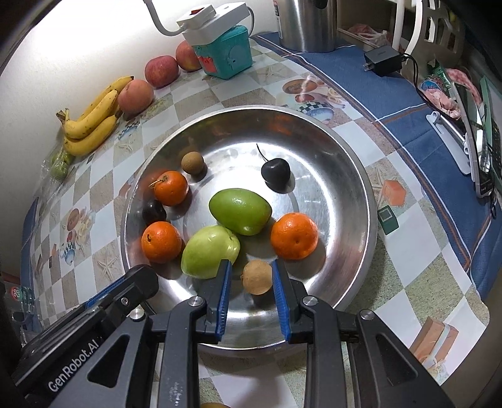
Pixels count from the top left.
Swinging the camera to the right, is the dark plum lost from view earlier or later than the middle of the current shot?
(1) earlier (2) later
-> (1) earlier
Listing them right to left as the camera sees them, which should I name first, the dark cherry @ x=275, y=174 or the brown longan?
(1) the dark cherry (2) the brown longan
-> (1) the dark cherry
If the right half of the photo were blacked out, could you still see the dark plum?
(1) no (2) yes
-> (2) yes
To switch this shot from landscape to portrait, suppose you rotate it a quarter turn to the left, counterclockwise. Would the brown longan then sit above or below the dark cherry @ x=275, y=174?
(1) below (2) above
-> (1) below
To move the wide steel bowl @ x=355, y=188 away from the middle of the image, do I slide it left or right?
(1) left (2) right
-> (2) right
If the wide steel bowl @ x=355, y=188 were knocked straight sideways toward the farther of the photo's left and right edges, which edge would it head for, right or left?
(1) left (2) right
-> (1) left
